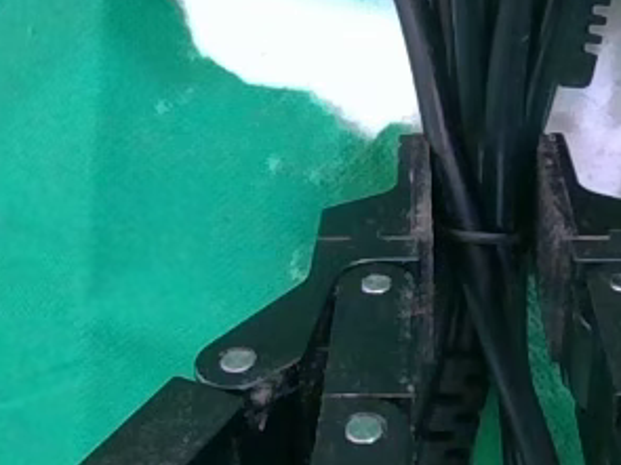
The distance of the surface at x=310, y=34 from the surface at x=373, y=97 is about 1.9 cm.
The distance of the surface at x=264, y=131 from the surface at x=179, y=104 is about 2.0 cm.
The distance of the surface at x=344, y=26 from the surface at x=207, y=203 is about 5.3 cm.
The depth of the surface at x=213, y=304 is 22.1 cm.
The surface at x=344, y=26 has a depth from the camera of 18.9 cm.
